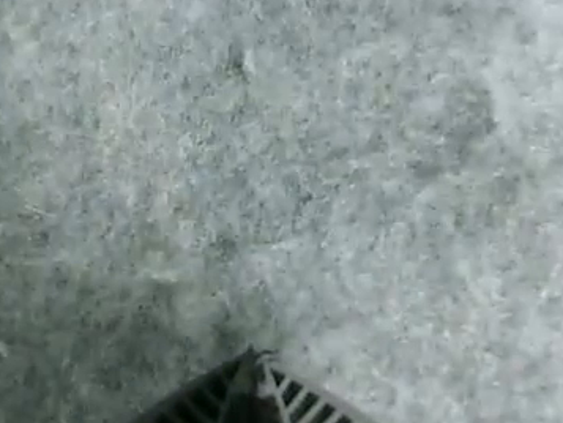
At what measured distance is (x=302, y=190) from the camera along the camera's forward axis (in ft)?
0.449

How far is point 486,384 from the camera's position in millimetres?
127

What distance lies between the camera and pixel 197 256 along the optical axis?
0.449 feet

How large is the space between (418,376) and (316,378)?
0.019m

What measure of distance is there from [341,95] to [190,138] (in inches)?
1.21

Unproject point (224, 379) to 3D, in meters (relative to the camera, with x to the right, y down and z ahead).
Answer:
(-0.010, 0.028, 0.119)

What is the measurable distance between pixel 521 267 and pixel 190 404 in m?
0.065

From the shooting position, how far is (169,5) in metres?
0.146

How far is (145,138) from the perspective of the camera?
14.2cm

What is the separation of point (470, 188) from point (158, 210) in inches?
2.36

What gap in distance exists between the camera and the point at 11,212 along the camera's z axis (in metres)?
0.142

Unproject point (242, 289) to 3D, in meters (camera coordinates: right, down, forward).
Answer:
(-0.008, 0.015, 0.135)

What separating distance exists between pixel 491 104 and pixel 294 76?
0.038 m

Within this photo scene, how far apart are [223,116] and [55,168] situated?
35 millimetres

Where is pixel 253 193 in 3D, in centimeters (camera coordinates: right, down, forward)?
(-0.5, -0.3, 13.8)

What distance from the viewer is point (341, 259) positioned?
0.134 meters

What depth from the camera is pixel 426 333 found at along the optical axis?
0.425 ft

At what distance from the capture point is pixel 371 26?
141 mm
